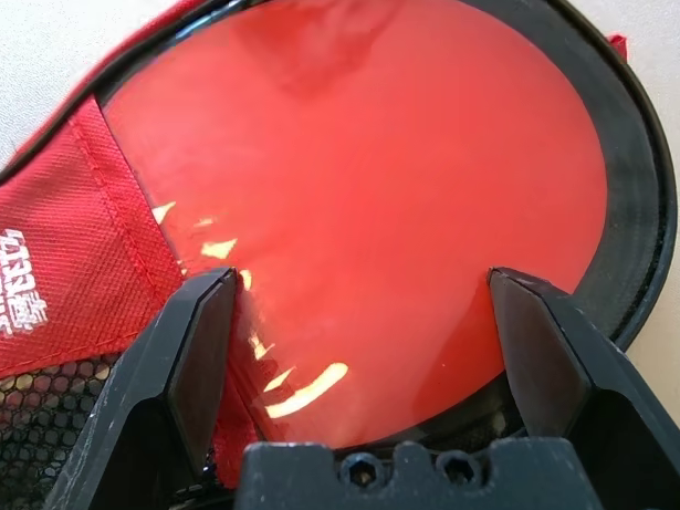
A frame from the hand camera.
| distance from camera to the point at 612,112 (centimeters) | 15.0 |
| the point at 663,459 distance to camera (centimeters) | 6.4 |
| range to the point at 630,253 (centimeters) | 13.1 |
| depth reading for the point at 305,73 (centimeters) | 15.0 |
